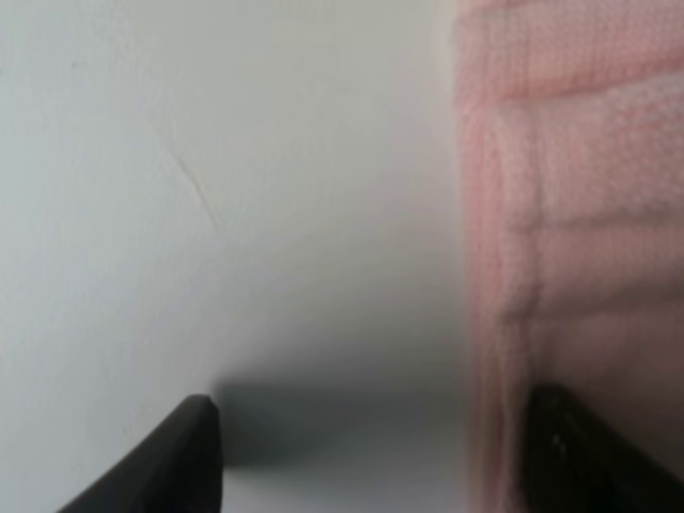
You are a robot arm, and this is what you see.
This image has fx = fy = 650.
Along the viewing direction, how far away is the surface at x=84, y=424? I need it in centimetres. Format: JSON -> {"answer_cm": 11.6}
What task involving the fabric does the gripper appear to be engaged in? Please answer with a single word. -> Grasping
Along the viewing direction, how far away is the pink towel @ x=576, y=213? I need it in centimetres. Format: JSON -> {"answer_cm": 10.1}
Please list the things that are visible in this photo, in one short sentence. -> The photo shows a pink cloth, a pale surface and two dark gripper fingers.
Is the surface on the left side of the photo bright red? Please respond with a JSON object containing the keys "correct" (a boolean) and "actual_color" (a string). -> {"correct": false, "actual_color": "white"}
